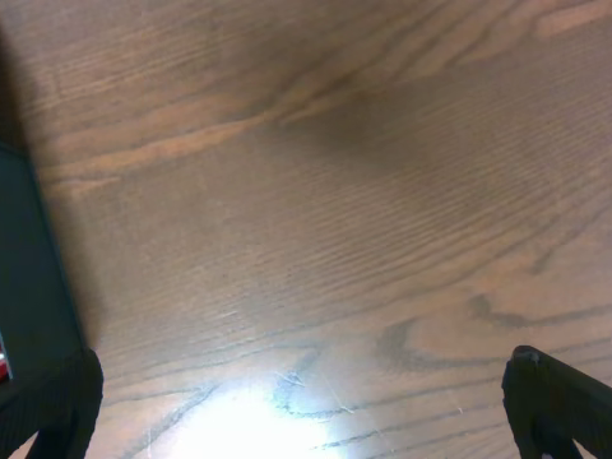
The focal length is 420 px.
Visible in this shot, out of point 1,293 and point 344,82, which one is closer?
point 1,293

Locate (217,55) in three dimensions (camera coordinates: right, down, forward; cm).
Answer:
(-7.4, -14.6, 34.4)

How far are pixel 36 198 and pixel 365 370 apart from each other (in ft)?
0.953

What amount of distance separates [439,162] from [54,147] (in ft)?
1.037

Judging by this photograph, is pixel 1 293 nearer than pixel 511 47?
Yes

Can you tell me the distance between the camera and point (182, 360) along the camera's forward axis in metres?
0.320

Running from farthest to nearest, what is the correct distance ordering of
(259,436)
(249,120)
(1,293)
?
(249,120), (259,436), (1,293)

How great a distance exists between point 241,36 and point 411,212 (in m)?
0.203

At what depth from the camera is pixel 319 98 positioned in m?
0.338

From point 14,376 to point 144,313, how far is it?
0.096m

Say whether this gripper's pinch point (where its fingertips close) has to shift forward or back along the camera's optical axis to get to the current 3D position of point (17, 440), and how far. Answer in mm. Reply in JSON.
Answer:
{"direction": "back", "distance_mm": 28}

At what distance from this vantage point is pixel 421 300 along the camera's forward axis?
1.052ft

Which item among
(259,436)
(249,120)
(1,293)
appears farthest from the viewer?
(249,120)

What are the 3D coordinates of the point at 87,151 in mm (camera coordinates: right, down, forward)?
(-181, -65, 338)

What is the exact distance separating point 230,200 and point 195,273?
0.064m

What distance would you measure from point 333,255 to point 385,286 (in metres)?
0.047

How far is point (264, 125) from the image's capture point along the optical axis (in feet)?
1.105

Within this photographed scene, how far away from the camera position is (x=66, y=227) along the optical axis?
33.2cm

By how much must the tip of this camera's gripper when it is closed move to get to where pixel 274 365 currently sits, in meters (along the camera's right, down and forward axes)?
(-0.023, 0.070, 0.223)

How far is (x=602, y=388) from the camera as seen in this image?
7.4 cm

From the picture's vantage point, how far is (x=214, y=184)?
33.3 cm

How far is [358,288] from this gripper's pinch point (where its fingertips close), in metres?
0.232

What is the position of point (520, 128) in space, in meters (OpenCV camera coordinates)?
(0.173, -0.081, 0.332)

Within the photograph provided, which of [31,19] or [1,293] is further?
[31,19]

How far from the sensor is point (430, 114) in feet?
1.099

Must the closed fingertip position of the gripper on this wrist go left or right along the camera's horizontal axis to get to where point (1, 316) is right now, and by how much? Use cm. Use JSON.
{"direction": "left", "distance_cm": 18.4}

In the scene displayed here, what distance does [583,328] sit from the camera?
0.316 m
